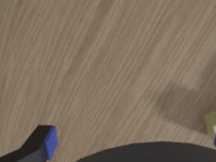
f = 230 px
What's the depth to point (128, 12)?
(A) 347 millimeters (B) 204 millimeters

B

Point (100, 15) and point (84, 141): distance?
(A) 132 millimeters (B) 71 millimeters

A

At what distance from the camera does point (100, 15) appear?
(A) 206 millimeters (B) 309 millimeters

A

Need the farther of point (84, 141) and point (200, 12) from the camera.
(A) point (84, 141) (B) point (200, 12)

A

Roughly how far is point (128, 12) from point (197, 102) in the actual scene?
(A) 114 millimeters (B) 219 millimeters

A

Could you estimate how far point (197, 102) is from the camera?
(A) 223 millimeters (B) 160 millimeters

A

